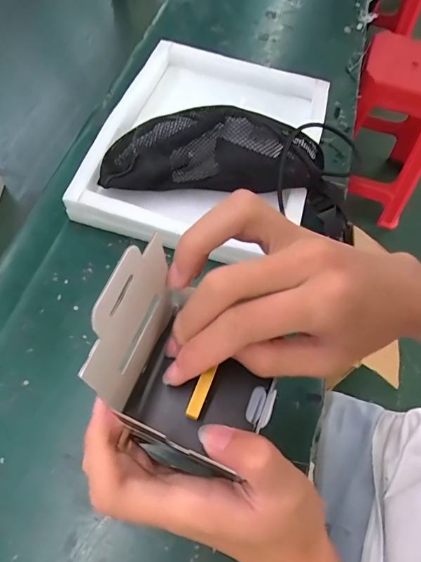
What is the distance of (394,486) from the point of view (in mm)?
413

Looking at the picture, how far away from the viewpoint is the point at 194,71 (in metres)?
0.668

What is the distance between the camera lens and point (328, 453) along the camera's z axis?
1.543 feet

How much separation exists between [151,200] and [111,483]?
1.199 feet

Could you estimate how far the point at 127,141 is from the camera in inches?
20.96

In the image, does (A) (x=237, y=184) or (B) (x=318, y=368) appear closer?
(B) (x=318, y=368)

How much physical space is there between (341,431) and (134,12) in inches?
39.22

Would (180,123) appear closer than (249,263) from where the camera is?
No

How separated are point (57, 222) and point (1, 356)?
180mm

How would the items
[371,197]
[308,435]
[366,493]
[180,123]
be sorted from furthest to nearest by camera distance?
[371,197] → [180,123] → [366,493] → [308,435]

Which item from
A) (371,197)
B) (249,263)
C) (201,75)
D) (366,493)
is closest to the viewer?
(249,263)

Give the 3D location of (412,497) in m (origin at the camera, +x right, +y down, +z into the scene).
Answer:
(0.193, 0.208, 0.383)

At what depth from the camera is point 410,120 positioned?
1.382 meters

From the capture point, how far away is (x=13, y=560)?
344mm

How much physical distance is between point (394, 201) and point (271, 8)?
818 mm

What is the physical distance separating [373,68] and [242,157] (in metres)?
0.985

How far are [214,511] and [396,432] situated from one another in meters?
0.380

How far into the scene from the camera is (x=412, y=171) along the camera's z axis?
130.4cm

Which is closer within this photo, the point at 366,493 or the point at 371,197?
the point at 366,493

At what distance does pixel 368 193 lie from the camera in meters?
1.375

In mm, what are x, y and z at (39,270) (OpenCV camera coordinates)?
(-203, -12, 475)

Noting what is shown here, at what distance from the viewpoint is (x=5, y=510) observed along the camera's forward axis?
361mm

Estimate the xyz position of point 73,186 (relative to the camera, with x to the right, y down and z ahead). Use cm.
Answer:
(-17.0, -11.8, 49.6)
